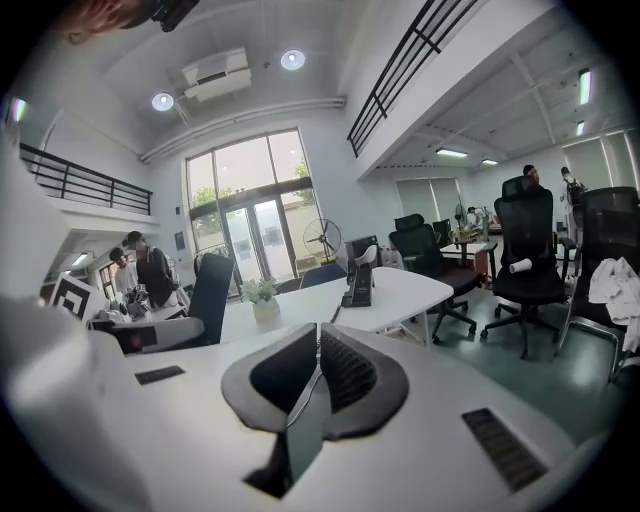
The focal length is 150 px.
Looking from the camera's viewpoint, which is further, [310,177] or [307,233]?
[310,177]

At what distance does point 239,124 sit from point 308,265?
4.41 m

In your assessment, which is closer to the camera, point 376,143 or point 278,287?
point 278,287

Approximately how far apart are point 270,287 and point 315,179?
3.62 metres

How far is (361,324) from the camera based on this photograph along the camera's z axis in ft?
1.38

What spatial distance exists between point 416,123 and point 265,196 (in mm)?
3540

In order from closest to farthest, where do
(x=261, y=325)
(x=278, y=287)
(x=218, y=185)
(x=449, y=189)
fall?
(x=261, y=325)
(x=278, y=287)
(x=218, y=185)
(x=449, y=189)

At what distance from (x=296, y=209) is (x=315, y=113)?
10.038 feet

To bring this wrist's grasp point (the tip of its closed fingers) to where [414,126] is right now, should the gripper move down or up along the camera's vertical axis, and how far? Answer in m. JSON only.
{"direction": "up", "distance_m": 1.847}

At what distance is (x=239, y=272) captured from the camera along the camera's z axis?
3644 millimetres

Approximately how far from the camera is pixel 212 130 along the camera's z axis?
2.93 meters

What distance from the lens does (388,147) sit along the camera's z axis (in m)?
2.21

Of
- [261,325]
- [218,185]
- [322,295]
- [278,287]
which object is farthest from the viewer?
[218,185]

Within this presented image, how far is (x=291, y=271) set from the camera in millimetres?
3829

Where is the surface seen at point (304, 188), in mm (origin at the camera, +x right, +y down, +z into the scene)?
(-437, -1674, 3824)

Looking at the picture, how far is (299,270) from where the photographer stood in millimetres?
3324

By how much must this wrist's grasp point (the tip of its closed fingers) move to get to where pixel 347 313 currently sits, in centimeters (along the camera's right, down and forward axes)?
(10.1, 16.8, 40.5)

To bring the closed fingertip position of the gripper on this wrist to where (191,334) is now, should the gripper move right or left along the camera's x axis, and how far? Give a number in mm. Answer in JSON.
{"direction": "left", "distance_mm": 129}

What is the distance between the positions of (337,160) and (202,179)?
12.679 feet

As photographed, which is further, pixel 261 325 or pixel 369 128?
pixel 369 128

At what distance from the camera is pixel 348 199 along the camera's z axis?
3.74 meters

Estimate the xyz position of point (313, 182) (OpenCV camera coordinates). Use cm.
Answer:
(-19.1, -176.1, 365.0)

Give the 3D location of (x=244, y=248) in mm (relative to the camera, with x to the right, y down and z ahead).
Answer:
(-1976, -77, 3660)

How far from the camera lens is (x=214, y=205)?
137.16 inches

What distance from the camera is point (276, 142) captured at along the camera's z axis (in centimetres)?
370.1

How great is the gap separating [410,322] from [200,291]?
1.82m

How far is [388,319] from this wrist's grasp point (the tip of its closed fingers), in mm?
389
